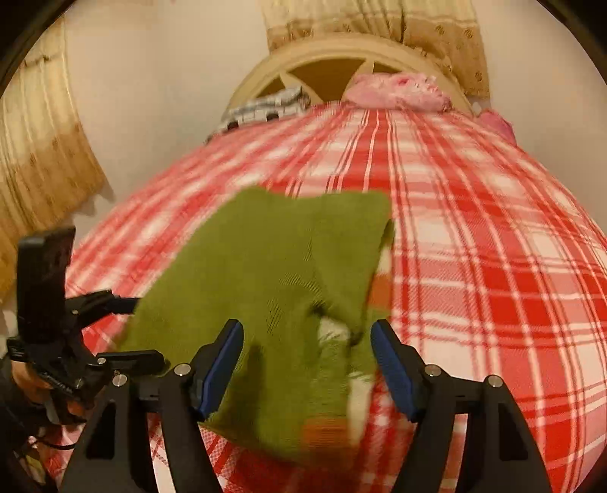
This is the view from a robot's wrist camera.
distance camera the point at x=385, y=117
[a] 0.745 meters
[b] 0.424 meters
[a] 0.745 meters
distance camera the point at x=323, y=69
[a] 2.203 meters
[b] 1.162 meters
[b] 1.162 meters
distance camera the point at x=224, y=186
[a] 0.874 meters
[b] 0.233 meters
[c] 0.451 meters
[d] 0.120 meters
[c] 0.451 meters
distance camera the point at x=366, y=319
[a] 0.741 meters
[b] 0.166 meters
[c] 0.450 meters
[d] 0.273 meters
[b] 0.166 meters
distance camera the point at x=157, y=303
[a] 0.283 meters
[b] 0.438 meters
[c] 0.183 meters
[c] 0.183 meters
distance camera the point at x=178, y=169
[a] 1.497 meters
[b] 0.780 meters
[b] 0.780 meters
